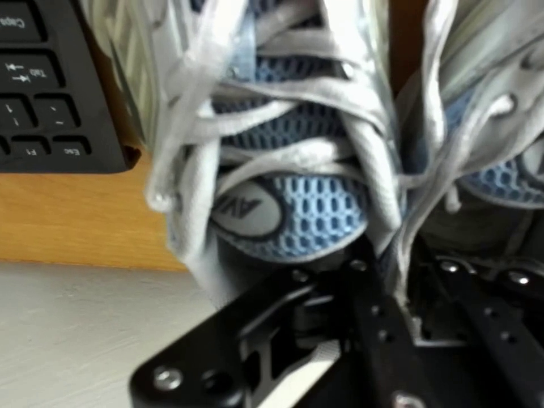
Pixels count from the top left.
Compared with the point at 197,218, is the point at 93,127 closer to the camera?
No.
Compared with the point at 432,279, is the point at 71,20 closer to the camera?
No.
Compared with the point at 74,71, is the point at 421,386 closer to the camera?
Yes.
